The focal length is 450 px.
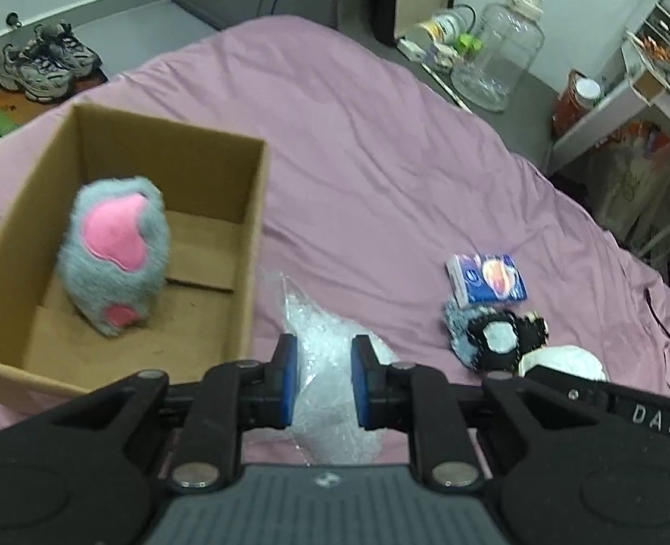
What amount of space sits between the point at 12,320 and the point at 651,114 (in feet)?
3.645

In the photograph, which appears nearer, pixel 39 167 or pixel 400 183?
pixel 39 167

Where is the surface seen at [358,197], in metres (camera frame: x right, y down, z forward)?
(0.023, -0.076, 0.441)

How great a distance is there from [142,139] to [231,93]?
200mm

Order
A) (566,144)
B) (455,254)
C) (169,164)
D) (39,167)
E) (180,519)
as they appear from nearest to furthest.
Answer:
(180,519)
(39,167)
(169,164)
(455,254)
(566,144)

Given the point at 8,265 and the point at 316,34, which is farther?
the point at 316,34

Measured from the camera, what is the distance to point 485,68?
686 mm

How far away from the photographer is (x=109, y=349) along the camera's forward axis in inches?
10.83

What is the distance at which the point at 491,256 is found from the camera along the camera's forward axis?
46.1cm

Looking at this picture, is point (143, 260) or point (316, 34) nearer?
point (143, 260)

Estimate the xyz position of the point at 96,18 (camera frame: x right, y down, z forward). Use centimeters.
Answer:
(-82.5, -85.7, 117.7)

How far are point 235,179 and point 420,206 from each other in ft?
0.700

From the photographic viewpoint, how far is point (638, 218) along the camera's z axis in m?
0.821

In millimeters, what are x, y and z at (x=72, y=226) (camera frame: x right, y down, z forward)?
(-161, -26, 237)

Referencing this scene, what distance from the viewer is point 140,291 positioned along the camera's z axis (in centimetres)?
26.3

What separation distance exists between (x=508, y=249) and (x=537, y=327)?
0.485ft

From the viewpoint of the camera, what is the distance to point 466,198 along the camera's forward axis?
498mm

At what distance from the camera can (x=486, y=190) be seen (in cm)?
52.1

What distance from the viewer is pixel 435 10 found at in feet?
2.817

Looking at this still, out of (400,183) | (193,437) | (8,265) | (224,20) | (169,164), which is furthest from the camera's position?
(224,20)

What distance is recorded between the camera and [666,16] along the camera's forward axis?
1.841 feet

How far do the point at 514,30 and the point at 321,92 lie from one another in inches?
14.84

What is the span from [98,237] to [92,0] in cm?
141.2
